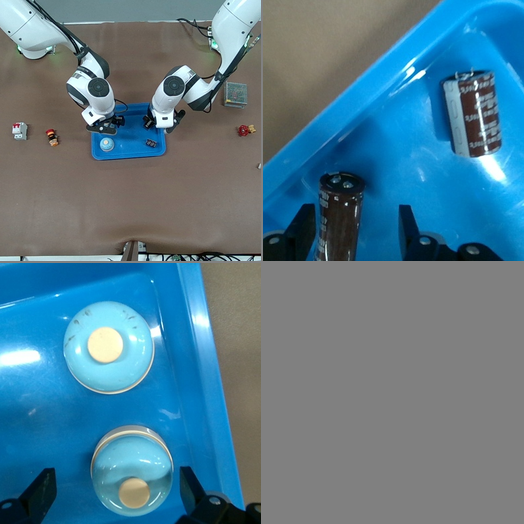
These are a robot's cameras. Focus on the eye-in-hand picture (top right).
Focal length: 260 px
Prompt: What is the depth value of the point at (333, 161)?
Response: about 17.1 centimetres

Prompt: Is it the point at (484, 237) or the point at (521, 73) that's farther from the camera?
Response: the point at (484, 237)

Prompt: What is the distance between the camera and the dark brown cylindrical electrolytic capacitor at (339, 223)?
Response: about 15.2 centimetres

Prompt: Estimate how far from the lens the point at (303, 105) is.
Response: about 16.2 centimetres

